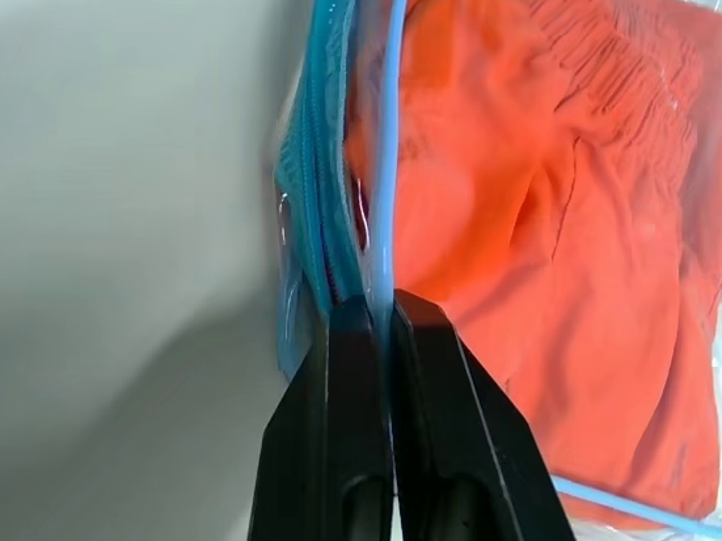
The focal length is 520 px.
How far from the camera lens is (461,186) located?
116mm

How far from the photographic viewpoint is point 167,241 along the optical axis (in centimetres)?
11.2

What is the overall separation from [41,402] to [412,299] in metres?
0.07

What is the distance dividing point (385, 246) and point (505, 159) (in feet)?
0.17

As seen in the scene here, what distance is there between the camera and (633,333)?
0.14 m

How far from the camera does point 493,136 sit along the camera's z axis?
0.408ft

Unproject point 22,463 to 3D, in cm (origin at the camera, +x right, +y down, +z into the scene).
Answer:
(-6.0, 3.4, 9.0)

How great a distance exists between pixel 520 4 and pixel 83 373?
5.58 inches

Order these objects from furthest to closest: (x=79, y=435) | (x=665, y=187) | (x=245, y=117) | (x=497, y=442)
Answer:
(x=665, y=187) → (x=245, y=117) → (x=79, y=435) → (x=497, y=442)

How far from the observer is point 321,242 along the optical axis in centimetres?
9.6

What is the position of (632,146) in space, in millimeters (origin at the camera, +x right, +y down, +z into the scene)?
(86, -39, 163)

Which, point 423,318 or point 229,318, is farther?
point 229,318

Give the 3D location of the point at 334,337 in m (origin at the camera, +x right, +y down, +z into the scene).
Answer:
(-0.004, 0.010, 0.075)

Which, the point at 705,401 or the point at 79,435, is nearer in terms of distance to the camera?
the point at 79,435

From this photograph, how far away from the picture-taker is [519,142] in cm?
13.0

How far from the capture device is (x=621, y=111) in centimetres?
16.3

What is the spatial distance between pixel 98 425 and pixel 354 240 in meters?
0.06

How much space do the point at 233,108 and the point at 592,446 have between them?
12.3cm

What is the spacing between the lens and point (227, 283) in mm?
115

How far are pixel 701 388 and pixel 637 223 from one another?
0.176ft

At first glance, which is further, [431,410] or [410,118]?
[410,118]

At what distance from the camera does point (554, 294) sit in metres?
0.13

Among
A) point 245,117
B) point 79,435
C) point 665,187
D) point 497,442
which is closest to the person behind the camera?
point 497,442
